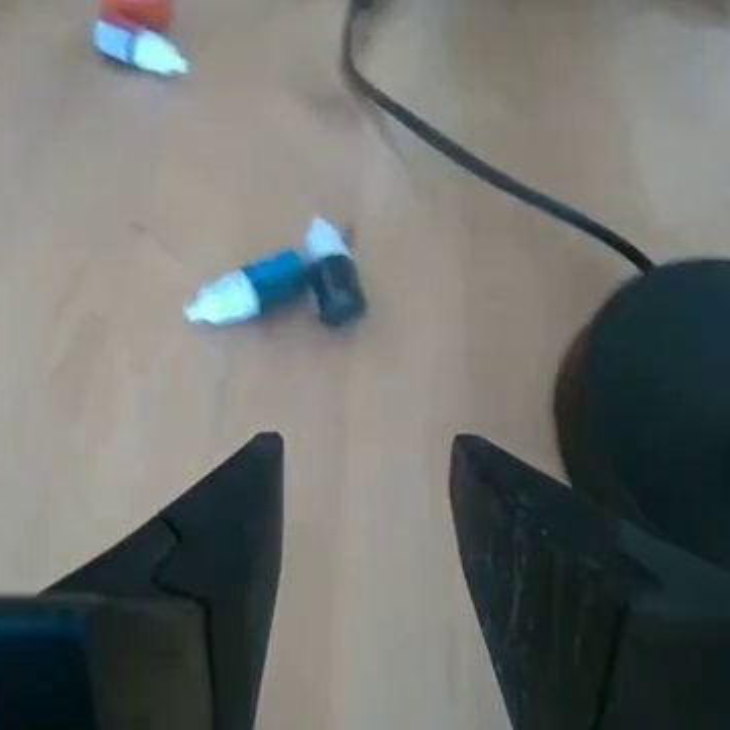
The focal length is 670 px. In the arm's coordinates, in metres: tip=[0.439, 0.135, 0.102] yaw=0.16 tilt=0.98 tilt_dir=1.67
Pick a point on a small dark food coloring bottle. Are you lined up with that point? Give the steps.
Small dark food coloring bottle: pixel (333, 270)
Going straight down, the gripper lands at: (314, 636)
Gap right in the image ≈ 0.005 m
Gap up in the image ≈ 0.126 m
Image right, in the arm's axes = (cos(yaw), sin(yaw)) = (cos(0.16), sin(0.16)) = (0.987, 0.159)
Image up, in the arm's axes = (-sin(yaw), cos(yaw)) = (-0.159, 0.987)
Move = gap right · image right + gap up · image up = 0.005 · (0.987, 0.159) + 0.126 · (-0.159, 0.987) = (-0.015, 0.125) m
Goal = tip + move = (0.439, 0.135) + (-0.015, 0.125) = (0.424, 0.260) m
Length of the move = √((-0.015)² + 0.125²) = 0.126 m
Lined up (within 0.02 m)? 0.126 ≥ 0.02, so no
